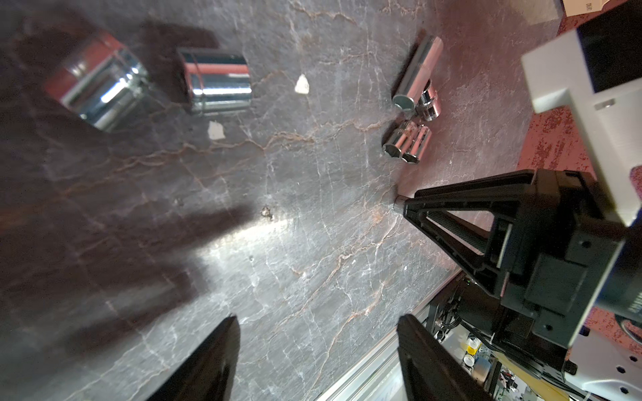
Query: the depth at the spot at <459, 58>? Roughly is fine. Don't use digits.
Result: twenty-one centimetres
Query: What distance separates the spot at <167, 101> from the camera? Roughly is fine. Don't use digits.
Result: eight centimetres
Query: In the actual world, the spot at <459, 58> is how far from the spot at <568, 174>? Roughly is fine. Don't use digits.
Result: thirteen centimetres
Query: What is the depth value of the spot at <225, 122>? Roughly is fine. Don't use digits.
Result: ten centimetres
